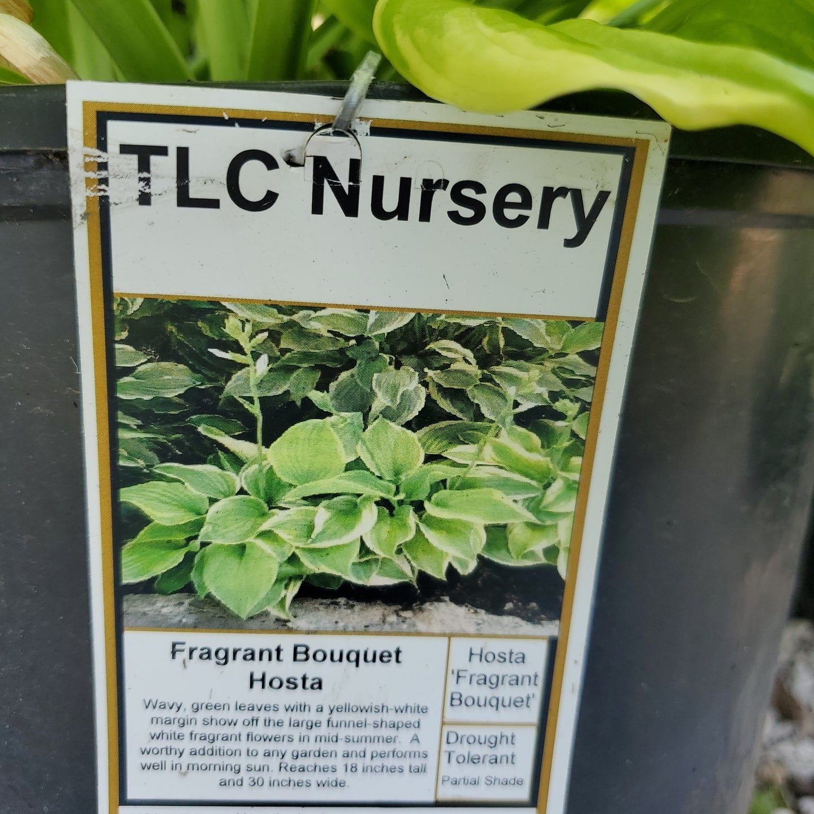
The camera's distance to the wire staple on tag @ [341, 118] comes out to 16.5 centimetres.
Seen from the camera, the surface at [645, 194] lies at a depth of 17.4 centimetres.
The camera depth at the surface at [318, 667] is 19.3 centimetres.
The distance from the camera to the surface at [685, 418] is 18.6 centimetres.
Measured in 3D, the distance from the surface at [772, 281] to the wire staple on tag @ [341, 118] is 8.0 centimetres.
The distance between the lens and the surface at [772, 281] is 18.2 centimetres.
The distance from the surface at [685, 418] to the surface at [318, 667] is 8.1 centimetres.
